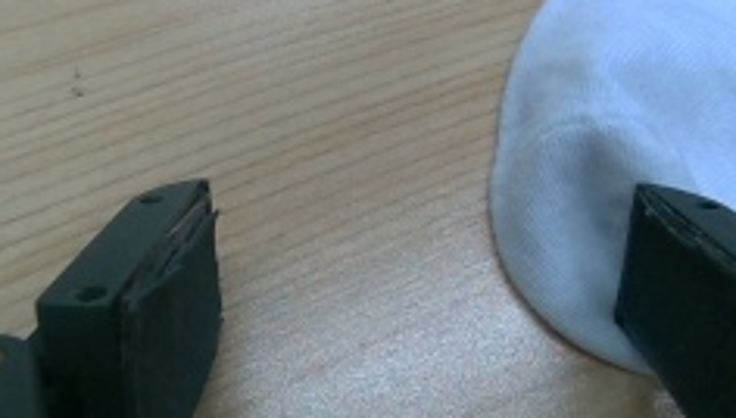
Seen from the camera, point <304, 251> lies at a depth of 11.1 cm.
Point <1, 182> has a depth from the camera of 11.7 cm.
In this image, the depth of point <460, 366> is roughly 10.2 cm.
